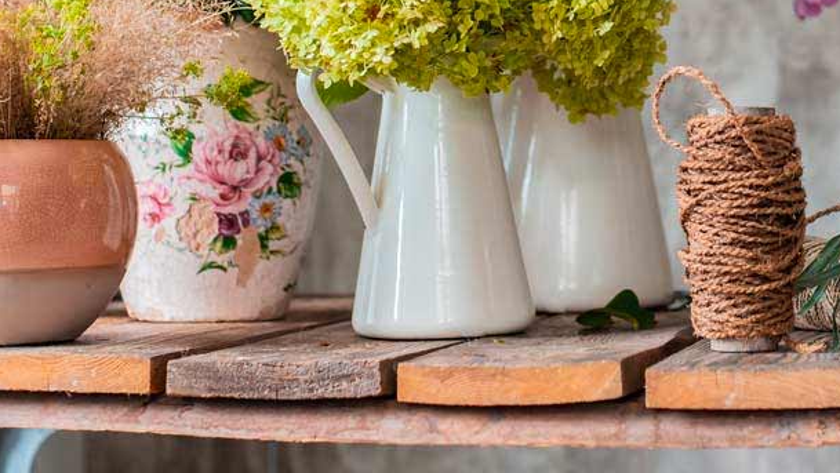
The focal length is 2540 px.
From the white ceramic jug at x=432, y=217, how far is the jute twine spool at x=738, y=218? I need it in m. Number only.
0.23
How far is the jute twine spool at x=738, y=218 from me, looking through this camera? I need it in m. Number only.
1.60
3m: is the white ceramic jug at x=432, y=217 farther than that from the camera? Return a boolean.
false
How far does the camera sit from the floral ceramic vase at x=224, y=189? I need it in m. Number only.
1.82
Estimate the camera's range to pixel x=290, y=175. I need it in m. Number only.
1.84
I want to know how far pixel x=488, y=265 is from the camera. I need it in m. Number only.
1.72
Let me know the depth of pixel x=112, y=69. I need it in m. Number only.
1.70
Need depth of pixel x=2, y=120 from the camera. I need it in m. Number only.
1.68
